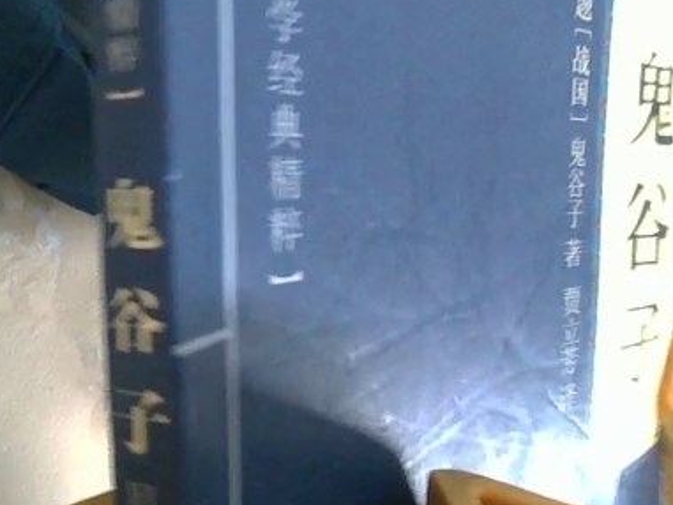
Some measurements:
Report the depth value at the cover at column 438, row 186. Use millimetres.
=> 82 millimetres
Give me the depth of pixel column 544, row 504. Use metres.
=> 0.080 metres
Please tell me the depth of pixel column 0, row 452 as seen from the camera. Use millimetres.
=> 193 millimetres
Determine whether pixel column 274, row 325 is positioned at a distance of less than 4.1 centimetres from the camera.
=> No
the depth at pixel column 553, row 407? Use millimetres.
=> 107 millimetres
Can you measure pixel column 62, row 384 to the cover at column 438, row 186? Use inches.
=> 7.1 inches
